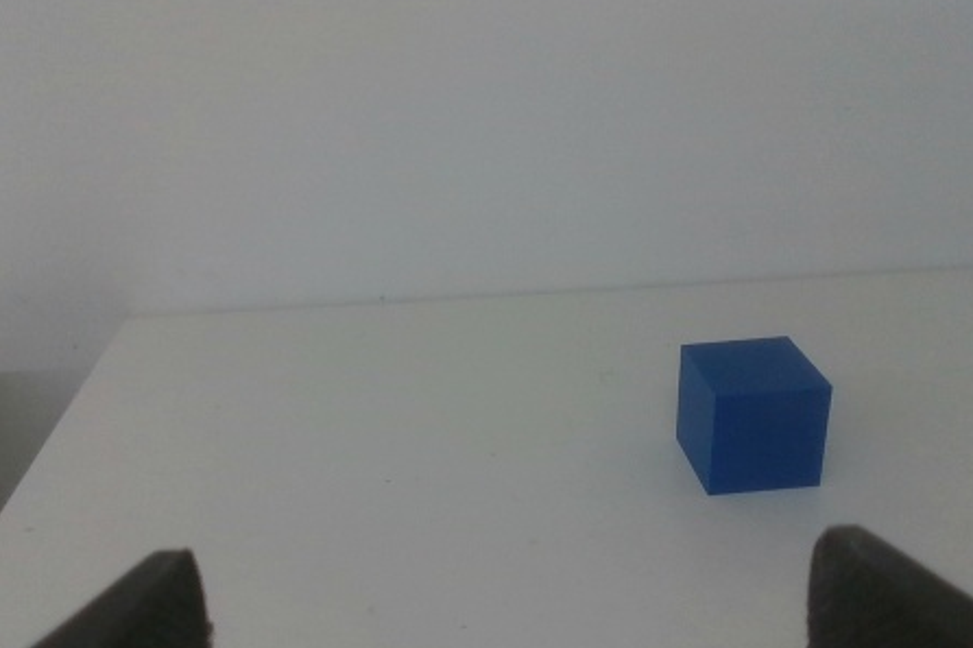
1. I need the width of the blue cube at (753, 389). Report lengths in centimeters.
It measures about 6.7 cm.
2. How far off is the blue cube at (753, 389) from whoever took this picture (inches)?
It's about 16.7 in away.
